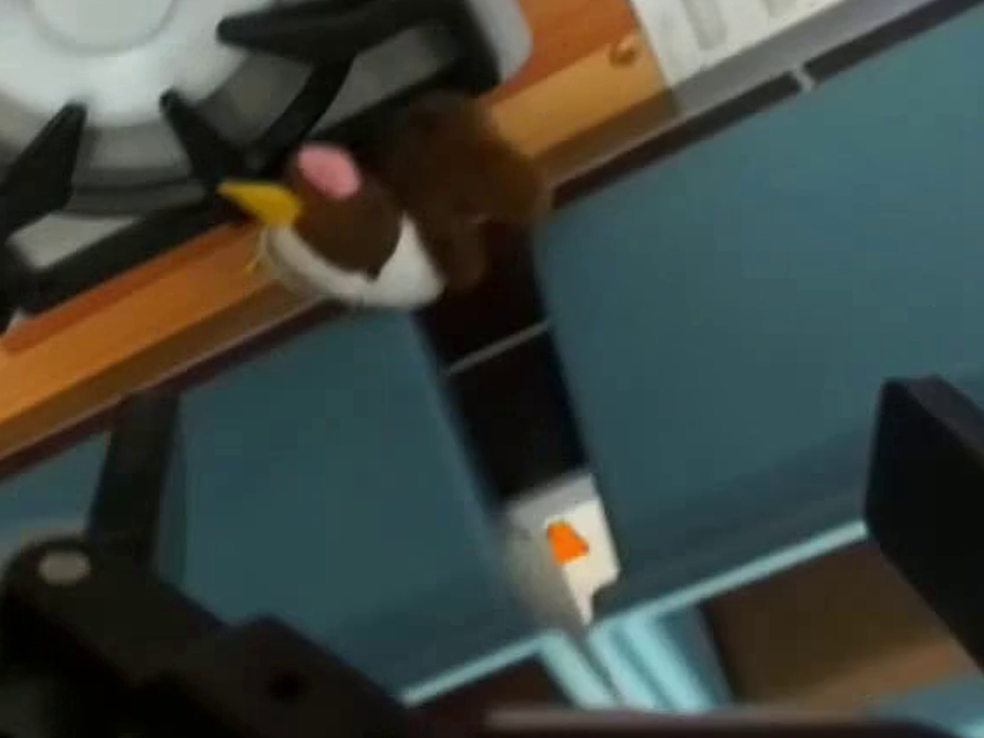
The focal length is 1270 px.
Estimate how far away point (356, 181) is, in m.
0.270
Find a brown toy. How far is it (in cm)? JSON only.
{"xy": [375, 226], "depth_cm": 27.1}
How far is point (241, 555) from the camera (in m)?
0.288
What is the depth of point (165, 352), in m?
0.366
